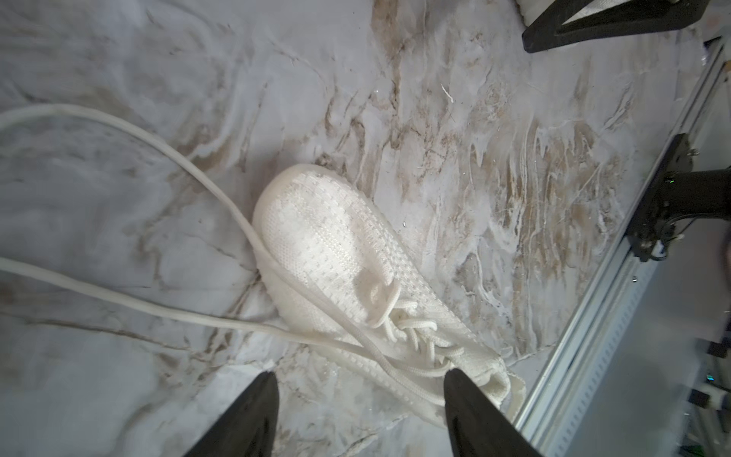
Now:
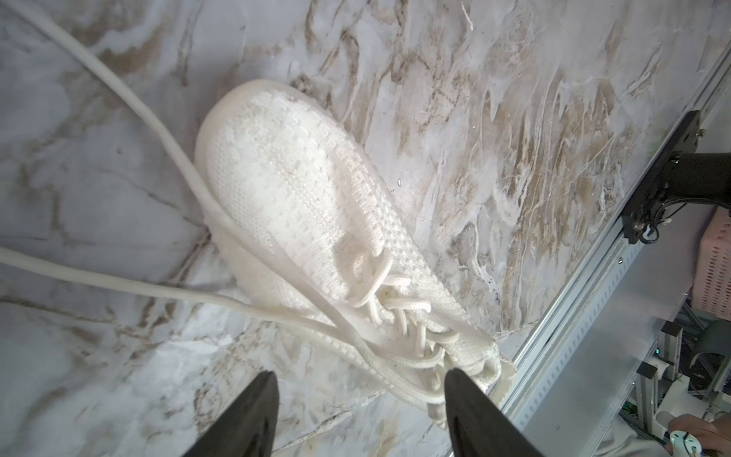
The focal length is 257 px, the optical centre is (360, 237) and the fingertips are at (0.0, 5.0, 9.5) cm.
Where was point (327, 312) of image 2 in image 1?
[352, 332]
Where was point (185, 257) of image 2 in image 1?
[240, 295]
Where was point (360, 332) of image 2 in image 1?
[379, 348]
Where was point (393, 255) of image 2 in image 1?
[402, 284]
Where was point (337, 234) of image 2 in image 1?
[356, 270]
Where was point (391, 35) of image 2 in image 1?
[388, 116]
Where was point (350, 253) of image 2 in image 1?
[367, 284]
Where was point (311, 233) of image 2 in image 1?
[335, 270]
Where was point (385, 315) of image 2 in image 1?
[399, 333]
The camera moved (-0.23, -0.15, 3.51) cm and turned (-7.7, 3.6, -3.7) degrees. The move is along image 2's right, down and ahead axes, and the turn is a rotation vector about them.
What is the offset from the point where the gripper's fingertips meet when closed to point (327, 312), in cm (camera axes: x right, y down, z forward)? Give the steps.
In image 1: (352, 332)
Lens distortion: small, but non-square pixels can throw off triangulation
Estimated depth ≈ 11.3 cm
Right of the camera ≈ -1.5 cm
Down from the camera ≈ 3.1 cm
From the fingertips = (right, down, depth) − fingertips = (-1.5, 3.1, 11.3) − (0.0, 5.0, 9.5) = (-1.5, -1.9, 1.8) cm
Between the fingers? no
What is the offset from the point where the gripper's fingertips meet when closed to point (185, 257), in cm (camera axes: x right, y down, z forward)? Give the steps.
In image 1: (240, 295)
Lens distortion: small
Without the rotation = (240, 295) rotated by (7.7, -3.6, 3.7) degrees = (220, 252)
Parallax in x = 220 − 185 = 35 px
Pixels from centre = 220 − 360 = -140 px
Depth = (focal length × move right − pixels from centre × move ahead) / parallax = (257 × (-0.23) − (-140) × 3.51) / 35 = (-59.11 − (-491.4)) / 35 = 432.29 / 35 = 12.4 cm
Right of the camera = (x − centre x) × depth / focal length = (185 − 360) × 12.4 / 257 = -8.4 cm
Down from the camera = (y − centre y) × depth / focal length = (257 − 237) × 12.4 / 257 = 1.0 cm
From the fingertips = (right, down, depth) − fingertips = (-8.4, 1.0, 12.4) − (0.0, 5.0, 9.5) = (-8.4, -4.0, 2.9) cm
Between the fingers? no
